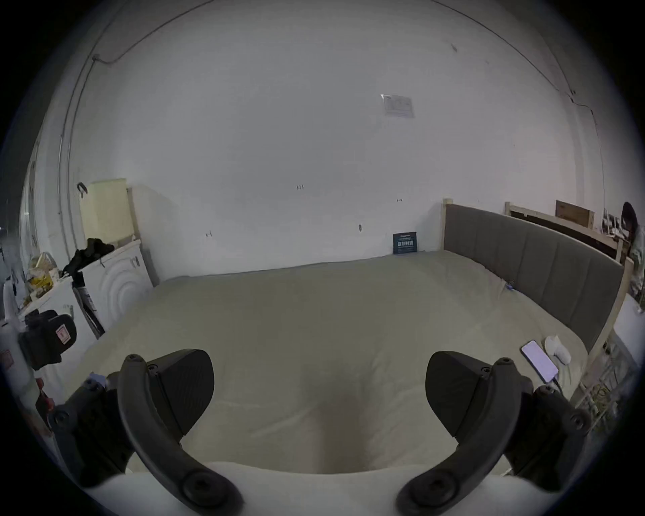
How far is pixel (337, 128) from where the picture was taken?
95.5 cm.

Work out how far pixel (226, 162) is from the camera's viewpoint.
98.0 cm.

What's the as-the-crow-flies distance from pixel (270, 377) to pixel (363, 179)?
108.2 cm.

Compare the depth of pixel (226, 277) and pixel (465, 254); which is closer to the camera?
Pixel (465, 254).

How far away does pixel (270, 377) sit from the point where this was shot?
42.3 cm.

